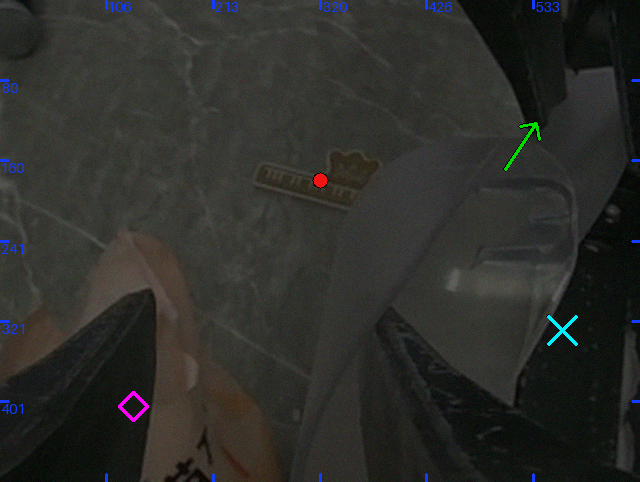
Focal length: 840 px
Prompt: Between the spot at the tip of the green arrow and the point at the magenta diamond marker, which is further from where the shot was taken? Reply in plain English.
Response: From the camera's viewpoint, the farther of the point at the magenta diamond marker and the spot at the tip of the green arrow is the spot at the tip of the green arrow.

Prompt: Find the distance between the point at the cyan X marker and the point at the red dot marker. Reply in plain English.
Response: A string stretched from the point at the cyan X marker to the point at the red dot marker would measure 8.4 inches.

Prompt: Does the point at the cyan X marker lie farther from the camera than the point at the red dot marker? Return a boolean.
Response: False

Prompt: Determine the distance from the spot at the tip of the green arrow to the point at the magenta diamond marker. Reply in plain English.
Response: The Euclidean distance from the spot at the tip of the green arrow to the point at the magenta diamond marker measures 6.7 inches.

